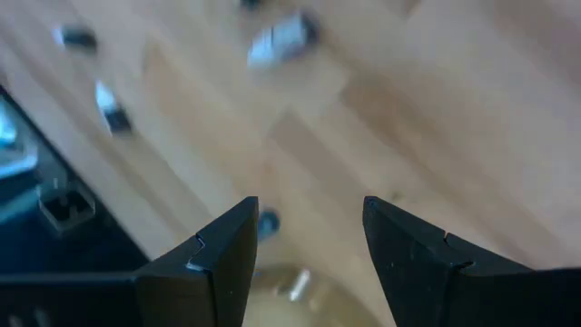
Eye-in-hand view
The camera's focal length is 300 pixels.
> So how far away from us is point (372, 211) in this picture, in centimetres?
9.8 centimetres.
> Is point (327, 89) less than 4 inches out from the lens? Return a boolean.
False
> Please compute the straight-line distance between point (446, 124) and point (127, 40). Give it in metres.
0.262 metres.
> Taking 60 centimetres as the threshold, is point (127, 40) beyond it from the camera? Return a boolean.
False
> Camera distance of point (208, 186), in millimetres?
271 millimetres.
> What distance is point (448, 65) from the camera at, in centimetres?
15.5 centimetres.
